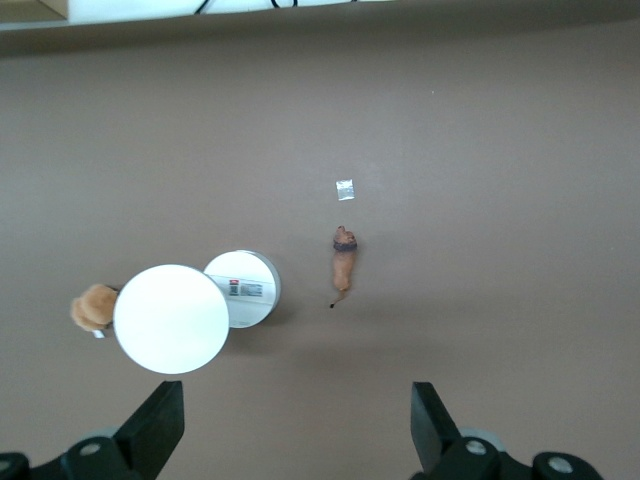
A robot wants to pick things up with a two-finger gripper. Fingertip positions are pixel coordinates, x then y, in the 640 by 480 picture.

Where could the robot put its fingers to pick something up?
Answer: [[327, 258], [362, 258]]

